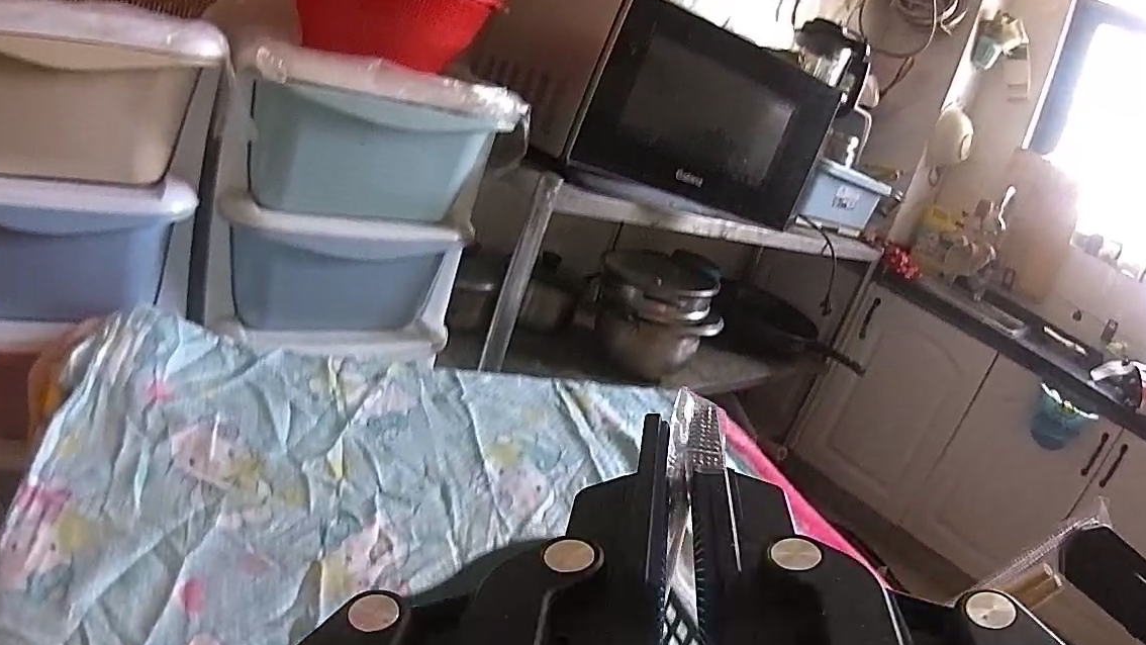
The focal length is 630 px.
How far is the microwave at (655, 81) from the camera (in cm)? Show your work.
Physical span ≈ 25.2 cm
Opposite edges: (613, 178), (686, 10)
Span in the image = √((686 − 613)² + (178 − 10)²) = 183 px
Distance = focal length × physical span ÷ span in the image = 630 × 25.2 ÷ 183 = 86.8 cm
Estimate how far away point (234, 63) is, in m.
0.494
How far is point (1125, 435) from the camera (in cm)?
122.8
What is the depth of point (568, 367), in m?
1.108
